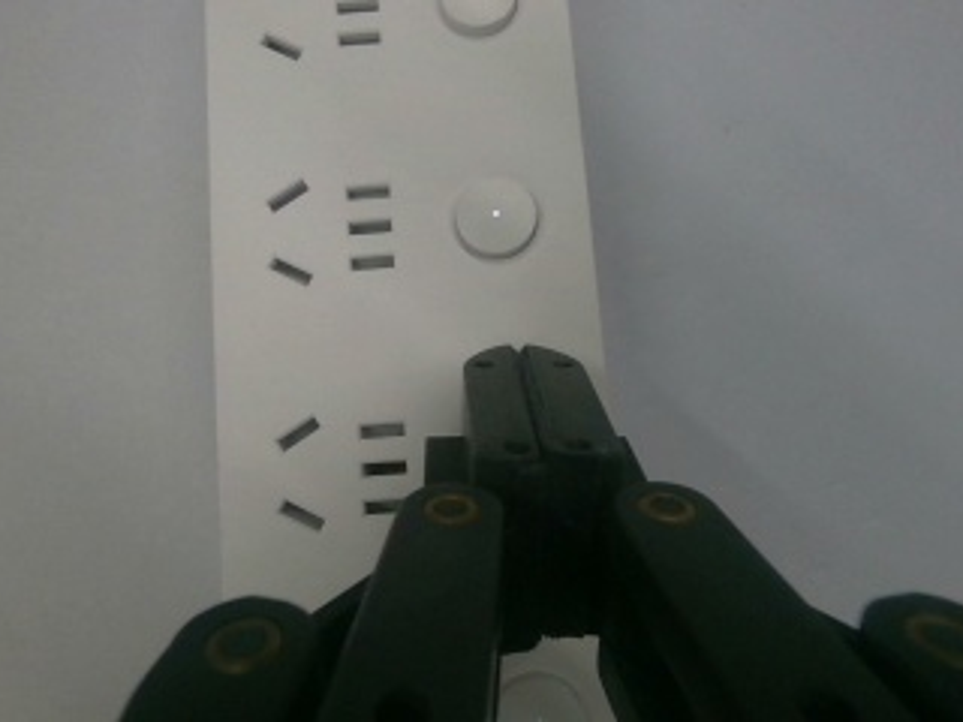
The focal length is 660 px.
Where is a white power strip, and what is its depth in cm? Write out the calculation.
Location: (404, 224)
Opposite edges: (214, 305), (593, 294)
Span in the image = sqrt((593 - 214)**2 + (305 - 294)**2) = 379 px
Real span ~ 6.5 cm
Distance from the camera = focal length * real span / span in the image = 660 * 6.5 / 379 = 11.3 cm
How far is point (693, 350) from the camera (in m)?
0.14
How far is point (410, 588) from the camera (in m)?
0.06
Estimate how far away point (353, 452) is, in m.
0.11
